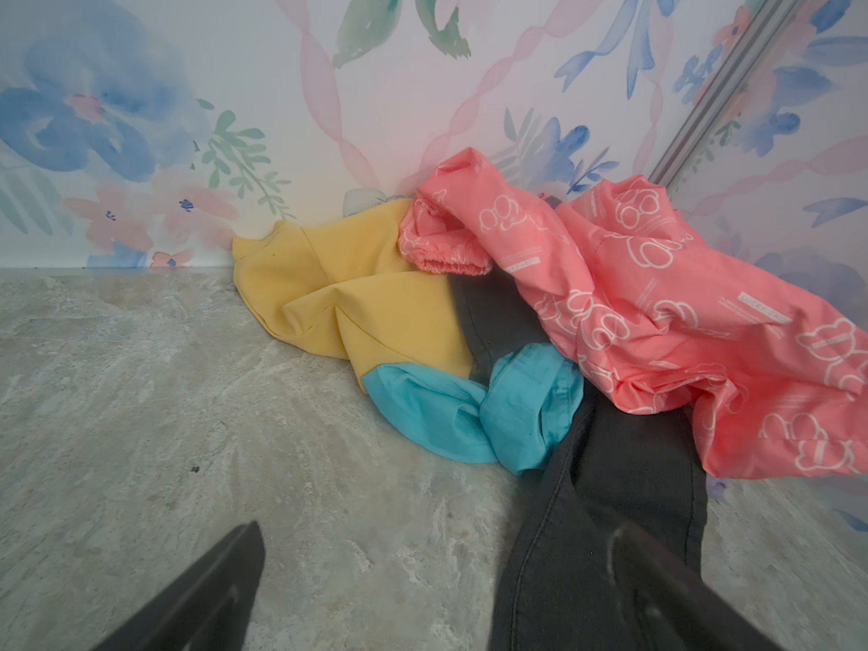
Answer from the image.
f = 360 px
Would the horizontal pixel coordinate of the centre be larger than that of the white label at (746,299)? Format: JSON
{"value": "no"}
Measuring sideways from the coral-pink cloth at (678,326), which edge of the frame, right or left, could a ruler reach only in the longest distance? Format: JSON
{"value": "left"}
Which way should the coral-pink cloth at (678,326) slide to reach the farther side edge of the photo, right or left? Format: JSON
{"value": "left"}
